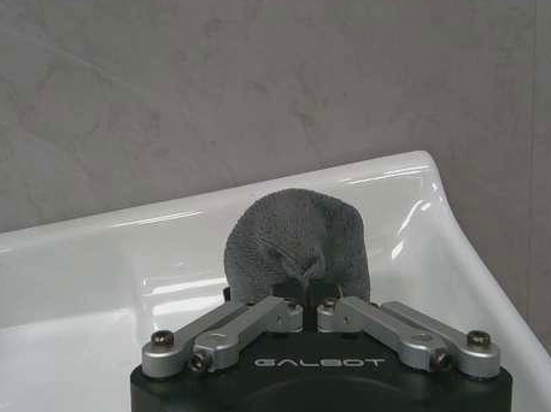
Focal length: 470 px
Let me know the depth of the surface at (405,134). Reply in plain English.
The camera's distance to the surface at (405,134) comes out to 0.341 m.
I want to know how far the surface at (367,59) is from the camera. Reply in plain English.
The camera sees the surface at (367,59) at a depth of 0.314 m.
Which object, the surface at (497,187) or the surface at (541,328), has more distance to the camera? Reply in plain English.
Comparing the surface at (541,328) and the surface at (497,187), the more distant object is the surface at (541,328).
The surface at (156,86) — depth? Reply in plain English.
The distance from the camera to the surface at (156,86) is 0.317 m.
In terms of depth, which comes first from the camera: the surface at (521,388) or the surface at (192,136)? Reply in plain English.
The surface at (521,388) and the surface at (192,136) differ in depth, and the closer of them is the surface at (521,388).
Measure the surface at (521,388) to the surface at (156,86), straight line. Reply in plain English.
The Euclidean distance from the surface at (521,388) to the surface at (156,86) measures 0.271 m.
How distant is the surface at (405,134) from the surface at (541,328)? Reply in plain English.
The surface at (541,328) and the surface at (405,134) are 0.242 m apart.
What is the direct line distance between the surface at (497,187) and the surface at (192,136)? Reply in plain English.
Taking depth into account, the surface at (497,187) and the surface at (192,136) are 0.239 m apart.
